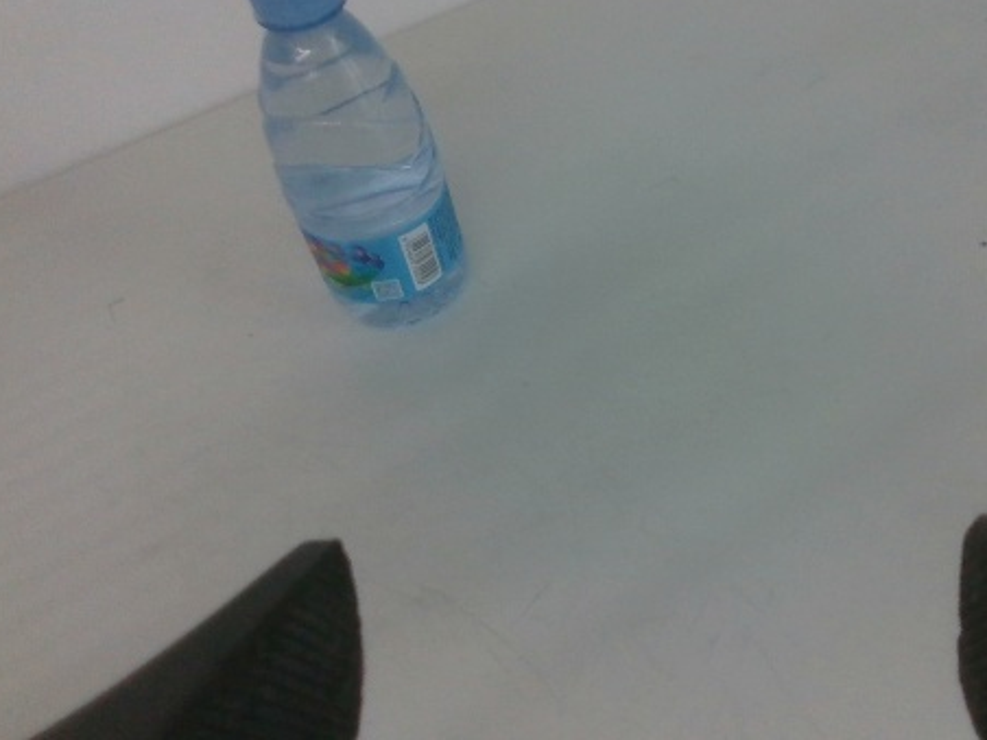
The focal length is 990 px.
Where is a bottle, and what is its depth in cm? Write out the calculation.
Position in the image: (359, 151)
Edges: (273, 156), (421, 113)
Size in the image = sqrt((421 - 273)^2 + (156 - 113)^2) = 154 px
Real size ≈ 6.0 cm
Depth = focal length * real size / size in the image = 990 * 6.0 / 154 = 38.6 cm
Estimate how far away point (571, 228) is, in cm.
50.5
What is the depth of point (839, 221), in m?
0.487
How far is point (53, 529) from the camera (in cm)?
41.1
